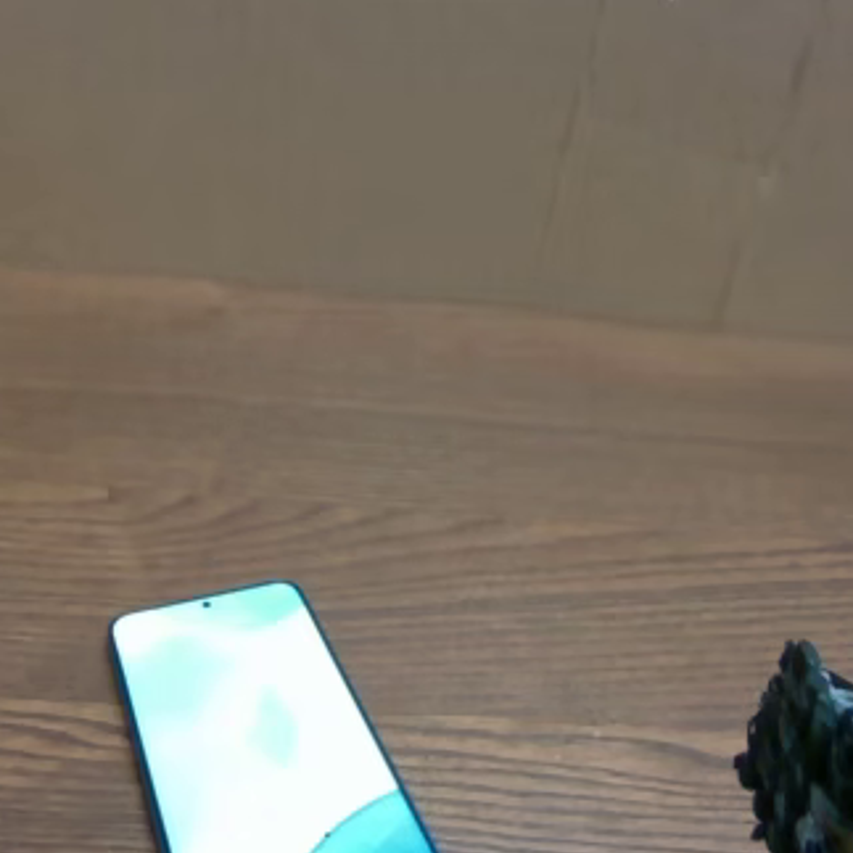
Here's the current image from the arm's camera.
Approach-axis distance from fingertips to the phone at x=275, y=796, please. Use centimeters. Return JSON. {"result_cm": 11.1}
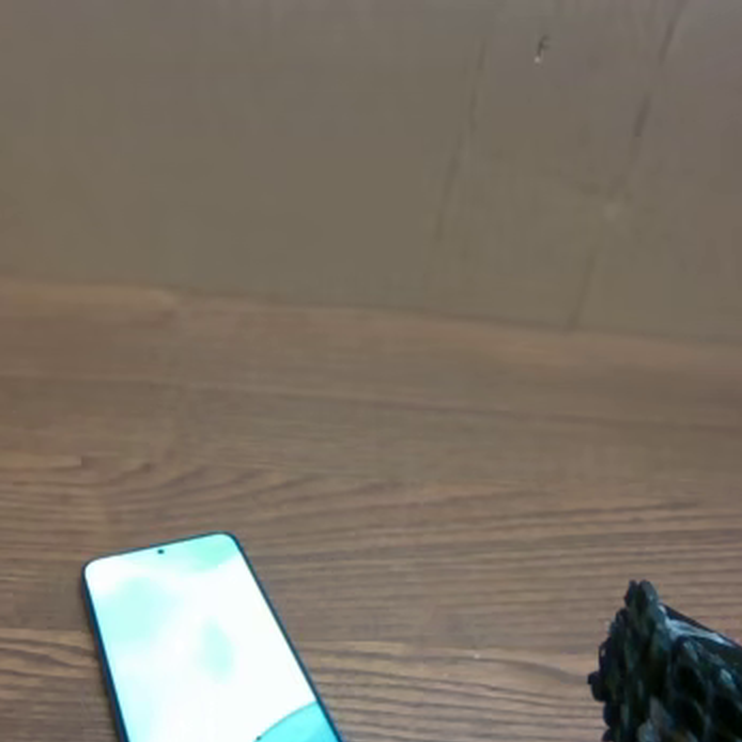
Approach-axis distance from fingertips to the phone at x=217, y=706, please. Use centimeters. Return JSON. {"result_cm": 11.1}
